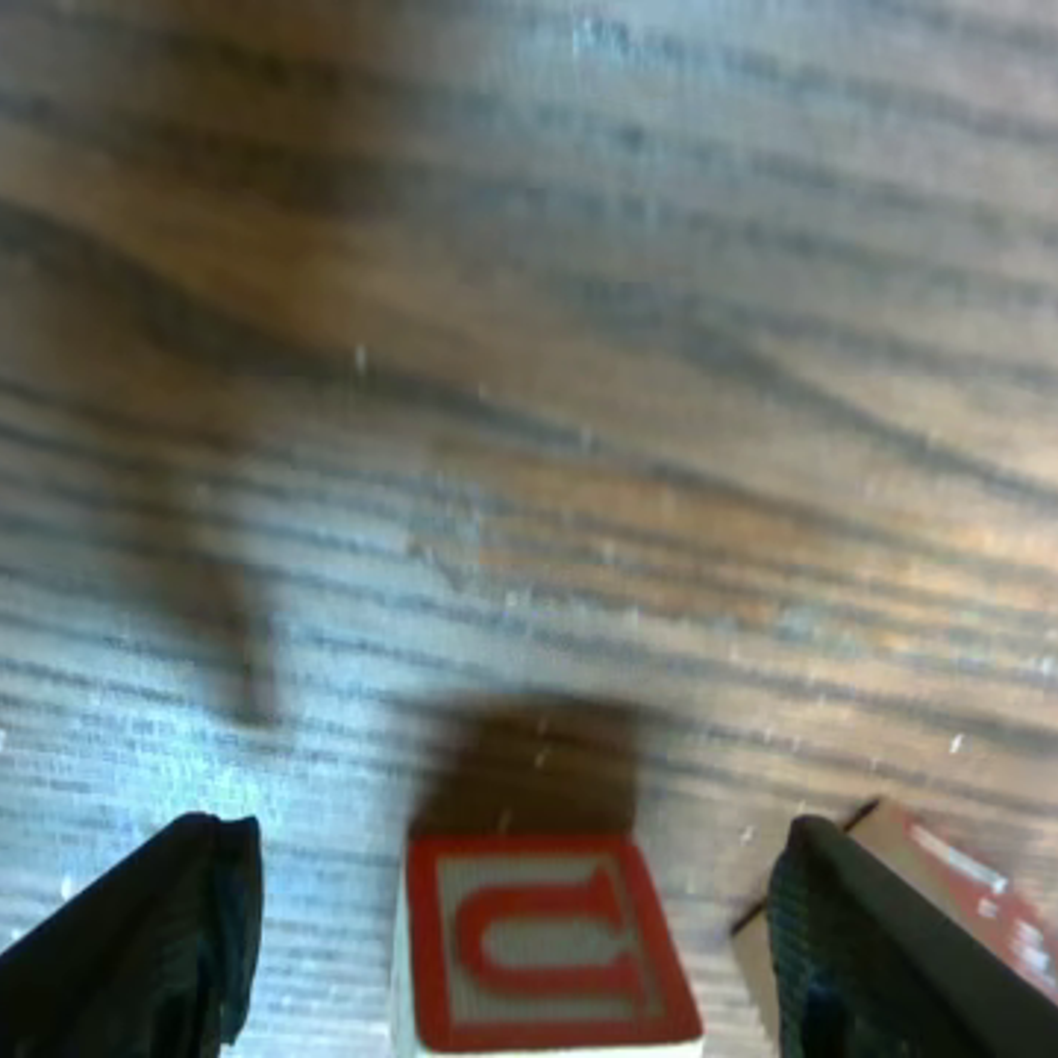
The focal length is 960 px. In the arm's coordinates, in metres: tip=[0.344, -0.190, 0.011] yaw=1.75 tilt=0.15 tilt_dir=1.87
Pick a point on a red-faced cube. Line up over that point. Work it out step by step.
Red-faced cube: pixel (533, 950)
Going straight down, the gripper lands at: (449, 744)
Gap right in the picture ~ 0.008 m
Gap up in the picture ~ -0.015 m
Picture right, in the arm's axes = (cos(yaw), sin(yaw)) = (cos(1.75), sin(1.75)) = (-0.178, 0.984)
Picture up, in the arm's axes = (-sin(yaw), cos(yaw)) = (-0.984, -0.178)
Move = gap right * picture right + gap up * picture up = 0.008 * (-0.178, 0.984) + (-0.015) * (-0.984, -0.178) = (0.013, 0.011) m
Target = tip + move = (0.344, -0.190) + (0.013, 0.011) = (0.357, -0.179) m
Distance to move = sqrt(0.013**2 + 0.011**2) = 0.017 m
Lined up to begin with (within 0.02 m)? 0.017 < 0.02, so yes
